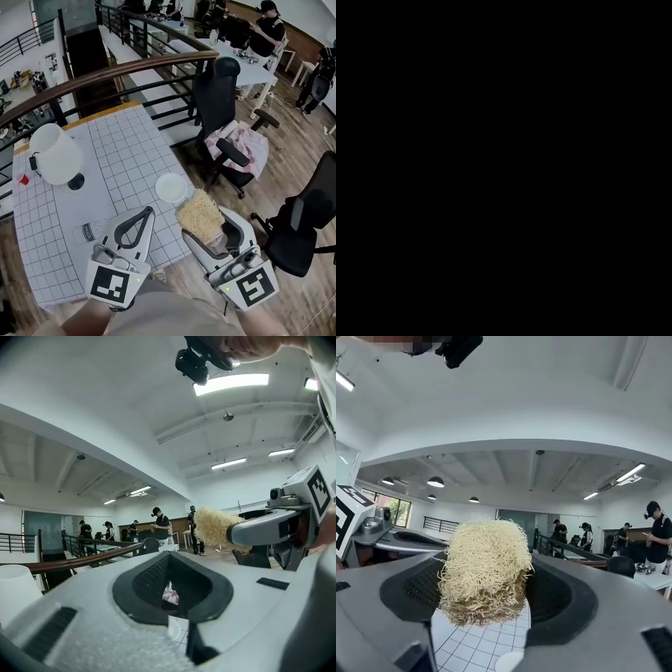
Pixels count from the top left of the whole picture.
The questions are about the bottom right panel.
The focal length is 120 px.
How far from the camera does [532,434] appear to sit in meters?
0.994

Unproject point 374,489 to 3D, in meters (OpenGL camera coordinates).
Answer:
(-5.161, 0.507, -3.351)

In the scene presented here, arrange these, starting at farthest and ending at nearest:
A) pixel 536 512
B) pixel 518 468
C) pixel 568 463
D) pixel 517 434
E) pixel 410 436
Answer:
pixel 536 512
pixel 518 468
pixel 568 463
pixel 410 436
pixel 517 434

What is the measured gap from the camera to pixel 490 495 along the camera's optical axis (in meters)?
4.787

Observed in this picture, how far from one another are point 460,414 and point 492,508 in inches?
148.94

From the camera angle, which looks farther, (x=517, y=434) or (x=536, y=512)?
(x=536, y=512)

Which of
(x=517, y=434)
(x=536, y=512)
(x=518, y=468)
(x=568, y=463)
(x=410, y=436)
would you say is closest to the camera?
(x=517, y=434)

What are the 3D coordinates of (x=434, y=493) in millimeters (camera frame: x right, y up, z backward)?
(-3100, 431, -4998)

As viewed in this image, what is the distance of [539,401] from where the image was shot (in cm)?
102.0

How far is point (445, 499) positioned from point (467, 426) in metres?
4.508

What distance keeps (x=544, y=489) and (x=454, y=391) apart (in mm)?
4068

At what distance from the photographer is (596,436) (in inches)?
35.66

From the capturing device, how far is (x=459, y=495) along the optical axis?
194.98 inches

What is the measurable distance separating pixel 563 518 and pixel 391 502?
22.349ft

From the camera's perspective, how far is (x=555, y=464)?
3.114m

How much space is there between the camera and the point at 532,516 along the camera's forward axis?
15.298 feet

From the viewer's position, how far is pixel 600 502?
12.627ft

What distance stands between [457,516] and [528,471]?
10.782 ft

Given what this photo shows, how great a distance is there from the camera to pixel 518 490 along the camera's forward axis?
4.658 m

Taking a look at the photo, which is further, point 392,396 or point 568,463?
point 568,463

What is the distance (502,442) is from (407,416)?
1663mm

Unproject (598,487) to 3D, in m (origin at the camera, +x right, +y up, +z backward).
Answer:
(3.056, 0.457, -3.510)

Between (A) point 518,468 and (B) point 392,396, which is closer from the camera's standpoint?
(B) point 392,396
